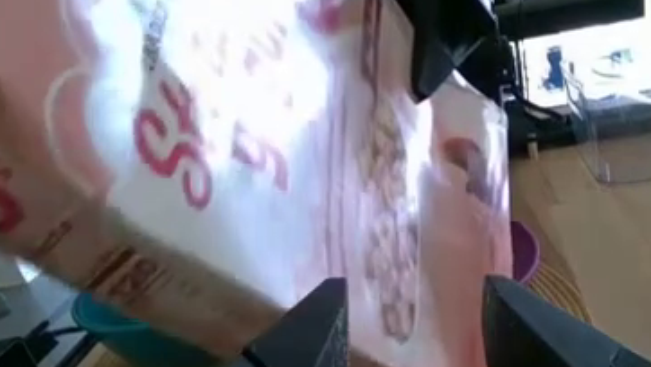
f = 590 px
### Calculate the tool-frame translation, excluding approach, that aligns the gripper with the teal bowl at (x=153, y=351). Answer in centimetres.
15.1 cm left, then 17.6 cm down.

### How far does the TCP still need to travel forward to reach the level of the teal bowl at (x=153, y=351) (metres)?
0.236 m.

